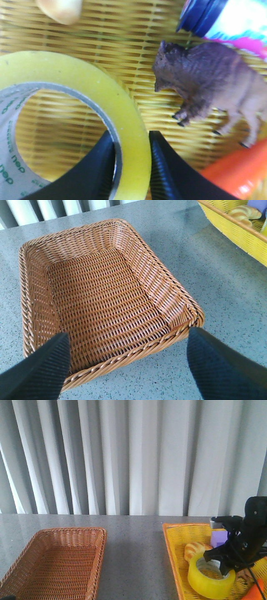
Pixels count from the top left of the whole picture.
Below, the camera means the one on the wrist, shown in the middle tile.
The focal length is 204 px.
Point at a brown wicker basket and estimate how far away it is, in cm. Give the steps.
Location: (184, 303)
Edges: (23, 326), (165, 265)
Apparent size = sqrt((165 - 23)^2 + (326 - 265)^2) = 155 px
Real size ≈ 24.1 cm
Distance from the camera = focal length * real size / apparent size = 204 * 24.1 / 155 = 31.7 cm
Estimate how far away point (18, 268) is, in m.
0.483
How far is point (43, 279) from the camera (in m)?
0.412
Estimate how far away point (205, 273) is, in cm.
43.9
